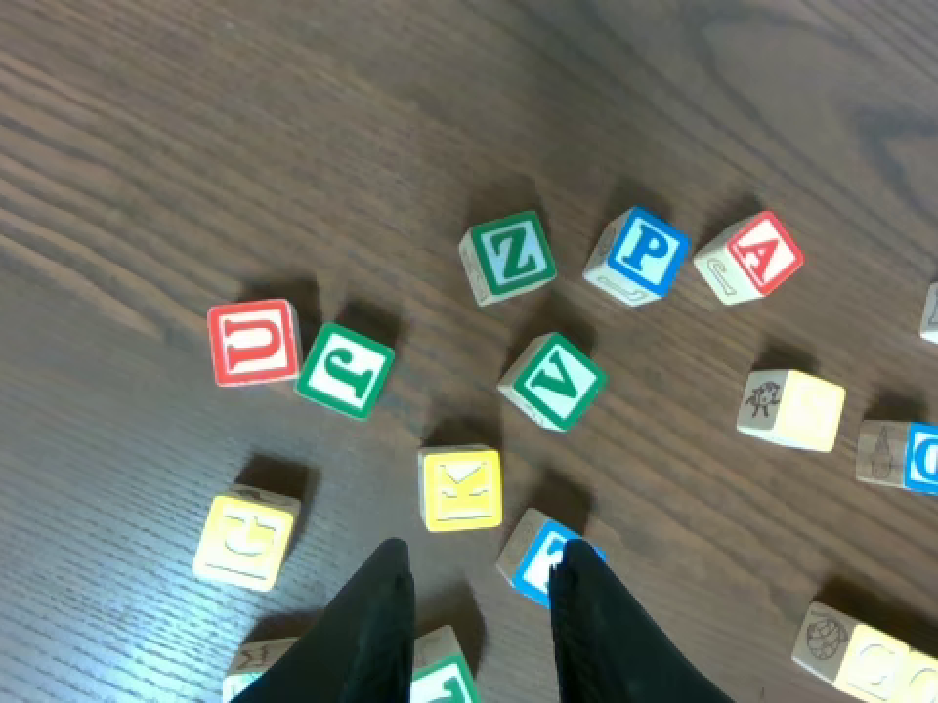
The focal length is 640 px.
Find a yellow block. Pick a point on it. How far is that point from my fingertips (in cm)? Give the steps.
Where the fingertips would meet: pixel (470, 576), depth ≈ 9.5 cm
Yellow block: pixel (462, 475), depth ≈ 25.0 cm
Forward = object depth - fingertip depth = 25.0 - 9.5 = 15.5 cm
Right of the fingertips ≈ -0.5 cm
Down from the fingertips ≈ 1.5 cm
Straight-line distance = √(forward² + right² + down²) = √(15.5² + (-0.5)² + 1.5²) = 15.6 cm
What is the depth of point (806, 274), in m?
0.316
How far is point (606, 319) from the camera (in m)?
0.297
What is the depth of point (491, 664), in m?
0.277
